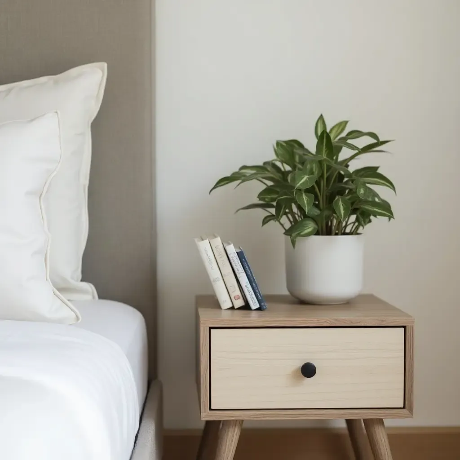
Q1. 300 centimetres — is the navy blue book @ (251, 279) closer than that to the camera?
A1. Yes.

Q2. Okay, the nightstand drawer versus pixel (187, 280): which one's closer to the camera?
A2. Closer: the nightstand drawer

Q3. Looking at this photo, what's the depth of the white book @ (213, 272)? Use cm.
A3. The camera is 187 centimetres from the white book @ (213, 272).

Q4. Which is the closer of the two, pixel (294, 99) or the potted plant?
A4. Looks like the potted plant.

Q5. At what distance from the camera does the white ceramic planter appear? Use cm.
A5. 188 centimetres, roughly.

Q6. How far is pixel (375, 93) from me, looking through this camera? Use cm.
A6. Roughly 220 centimetres.

